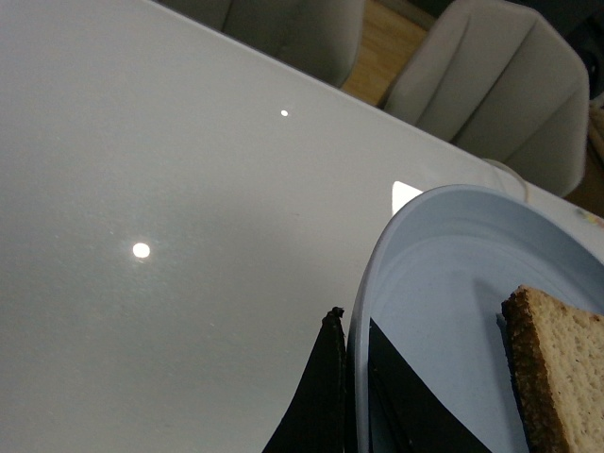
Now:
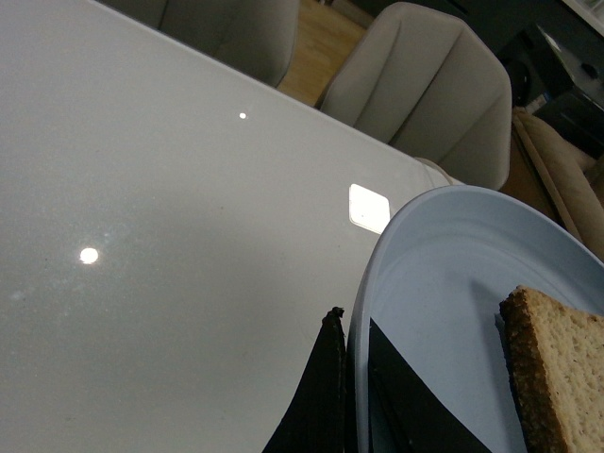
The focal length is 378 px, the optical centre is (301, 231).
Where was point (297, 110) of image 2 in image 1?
[363, 112]
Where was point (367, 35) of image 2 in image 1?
[434, 31]
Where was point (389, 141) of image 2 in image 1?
[451, 139]
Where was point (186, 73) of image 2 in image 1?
[255, 76]
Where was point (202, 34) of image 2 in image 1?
[265, 36]
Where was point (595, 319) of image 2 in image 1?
moved
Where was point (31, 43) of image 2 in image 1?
[115, 54]
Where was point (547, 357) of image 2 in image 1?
moved
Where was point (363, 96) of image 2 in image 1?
[427, 95]
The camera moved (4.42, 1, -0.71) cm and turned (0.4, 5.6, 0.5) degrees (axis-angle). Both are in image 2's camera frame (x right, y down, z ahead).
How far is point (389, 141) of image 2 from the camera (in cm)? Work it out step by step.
In image 1: (451, 139)
Lens distortion: small
Without the rotation = (451, 139) rotated by (-0.4, -5.6, -0.5) degrees = (409, 144)
Disparity in x = 409 - 389 = 20 px
Pixels from centre = 409 - 301 = 108 px
Depth = (focal length * move right - pixels from centre * move ahead) / disparity = (378 * 4.42 - 108 * (-0.71)) / 20 = (1670.76 - (-76.68)) / 20 = 1747.44 / 20 = 87.4 cm
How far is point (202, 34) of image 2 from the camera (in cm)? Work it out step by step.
In image 1: (265, 36)
Lens distortion: small
Without the rotation = (265, 36) rotated by (-0.4, -5.6, -0.5) degrees = (226, 37)
Disparity in x = 226 - 202 = 24 px
Pixels from centre = 226 - 301 = -75 px
Depth = (focal length * move right - pixels from centre * move ahead) / disparity = (378 * 4.42 - (-75) * (-0.71)) / 24 = (1670.76 - 53.25) / 24 = 1617.51 / 24 = 67.4 cm
